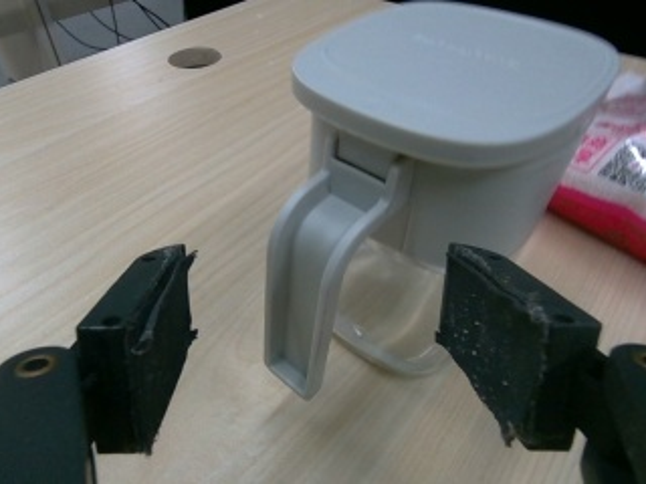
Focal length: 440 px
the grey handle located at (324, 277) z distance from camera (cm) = 11.2
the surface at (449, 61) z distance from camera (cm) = 12.5
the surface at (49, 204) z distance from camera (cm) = 24.3
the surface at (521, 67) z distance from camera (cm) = 12.5
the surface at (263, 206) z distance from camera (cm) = 25.2
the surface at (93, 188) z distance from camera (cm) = 25.6
